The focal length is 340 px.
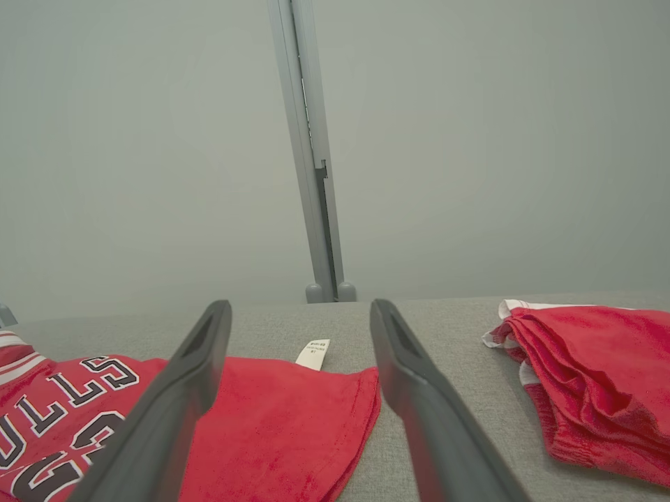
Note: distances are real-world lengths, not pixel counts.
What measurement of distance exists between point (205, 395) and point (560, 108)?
702mm

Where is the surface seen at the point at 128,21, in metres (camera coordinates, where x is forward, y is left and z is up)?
(0.602, 0.369, 0.413)

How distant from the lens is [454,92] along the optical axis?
1.997 ft

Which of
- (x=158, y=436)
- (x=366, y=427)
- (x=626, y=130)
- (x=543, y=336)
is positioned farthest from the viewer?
(x=626, y=130)

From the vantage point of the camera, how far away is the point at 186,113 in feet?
2.157

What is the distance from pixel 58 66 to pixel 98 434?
73.5 cm

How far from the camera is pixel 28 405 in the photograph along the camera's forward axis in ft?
0.816

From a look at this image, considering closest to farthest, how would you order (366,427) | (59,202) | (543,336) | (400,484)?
(400,484) < (366,427) < (543,336) < (59,202)

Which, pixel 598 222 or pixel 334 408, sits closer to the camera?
pixel 334 408

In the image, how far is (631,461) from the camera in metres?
0.187

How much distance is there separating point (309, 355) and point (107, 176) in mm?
677

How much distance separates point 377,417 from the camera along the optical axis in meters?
0.245

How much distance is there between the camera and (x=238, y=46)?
608 millimetres

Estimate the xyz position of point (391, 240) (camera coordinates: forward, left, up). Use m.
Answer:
(0.722, -0.113, 0.019)

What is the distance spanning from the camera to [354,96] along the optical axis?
62.6cm

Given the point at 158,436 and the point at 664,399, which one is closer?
the point at 158,436

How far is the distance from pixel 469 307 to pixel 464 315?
21 millimetres

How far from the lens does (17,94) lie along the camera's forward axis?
65.7 cm

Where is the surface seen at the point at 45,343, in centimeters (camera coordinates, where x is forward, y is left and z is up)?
(41.9, 39.7, -12.5)

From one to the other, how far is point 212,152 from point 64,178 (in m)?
0.368

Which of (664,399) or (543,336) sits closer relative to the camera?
(664,399)

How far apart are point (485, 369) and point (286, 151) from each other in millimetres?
525

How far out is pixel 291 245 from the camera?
2.462ft
